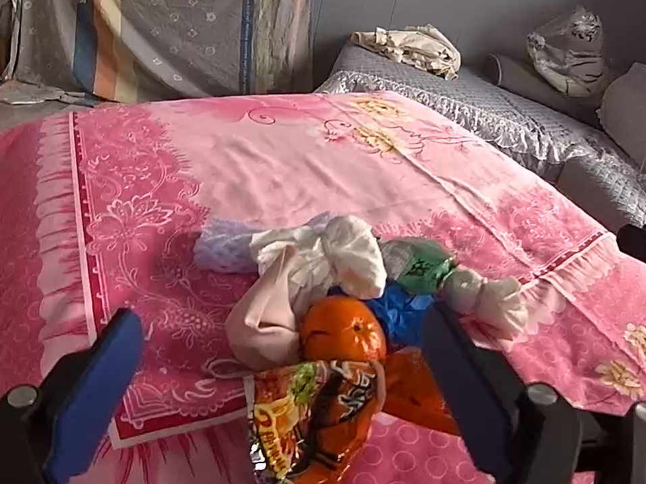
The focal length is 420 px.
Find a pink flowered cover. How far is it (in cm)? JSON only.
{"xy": [99, 202], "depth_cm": 37.0}
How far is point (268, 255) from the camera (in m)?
0.287
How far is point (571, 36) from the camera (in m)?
1.646
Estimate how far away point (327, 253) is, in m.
0.282
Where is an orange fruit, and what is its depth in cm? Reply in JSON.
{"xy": [339, 326], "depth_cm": 24.0}
